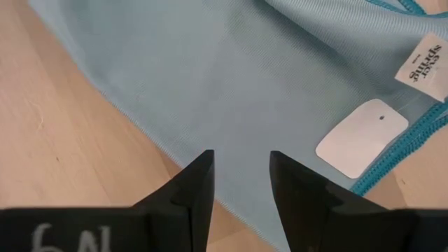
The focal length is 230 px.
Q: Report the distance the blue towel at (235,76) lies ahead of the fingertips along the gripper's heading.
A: 55 millimetres
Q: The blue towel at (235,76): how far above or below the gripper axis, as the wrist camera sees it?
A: up: 34 millimetres
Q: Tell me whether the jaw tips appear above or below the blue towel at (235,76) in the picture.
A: below
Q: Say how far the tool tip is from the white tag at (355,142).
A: 85 millimetres
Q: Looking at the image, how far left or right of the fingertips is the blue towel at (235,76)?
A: left: 3 millimetres
